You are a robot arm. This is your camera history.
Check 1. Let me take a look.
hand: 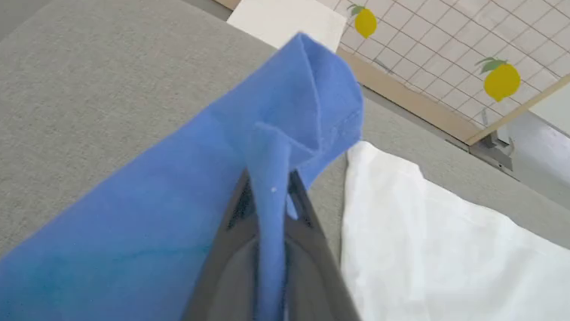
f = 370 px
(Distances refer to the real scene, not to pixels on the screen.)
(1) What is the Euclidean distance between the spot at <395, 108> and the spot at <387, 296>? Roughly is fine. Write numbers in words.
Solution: seven hundred ninety-four millimetres
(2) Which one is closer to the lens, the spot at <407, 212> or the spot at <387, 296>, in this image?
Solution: the spot at <387, 296>
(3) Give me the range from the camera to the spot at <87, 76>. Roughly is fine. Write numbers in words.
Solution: two hundred ninety-one millimetres
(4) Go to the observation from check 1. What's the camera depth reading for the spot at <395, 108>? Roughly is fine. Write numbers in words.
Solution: one thousand eleven millimetres
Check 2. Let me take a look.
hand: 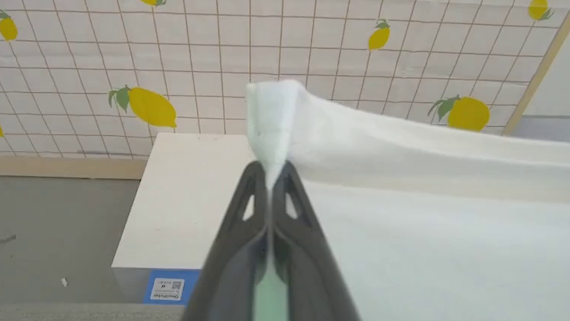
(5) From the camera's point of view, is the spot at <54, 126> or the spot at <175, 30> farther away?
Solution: the spot at <54, 126>
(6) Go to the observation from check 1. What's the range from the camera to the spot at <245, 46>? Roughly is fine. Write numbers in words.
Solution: three hundred eighty-one millimetres
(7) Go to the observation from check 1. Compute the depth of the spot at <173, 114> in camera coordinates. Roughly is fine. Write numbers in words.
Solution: three hundred two millimetres
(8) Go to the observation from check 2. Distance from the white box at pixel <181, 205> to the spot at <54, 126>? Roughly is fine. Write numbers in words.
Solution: three hundred thirty-six millimetres
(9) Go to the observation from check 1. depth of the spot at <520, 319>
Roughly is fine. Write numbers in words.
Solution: three hundred thirty-two millimetres
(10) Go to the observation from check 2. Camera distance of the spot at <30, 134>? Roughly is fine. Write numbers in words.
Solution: seven hundred six millimetres
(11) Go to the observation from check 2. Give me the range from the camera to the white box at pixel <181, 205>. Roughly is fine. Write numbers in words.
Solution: six hundred one millimetres
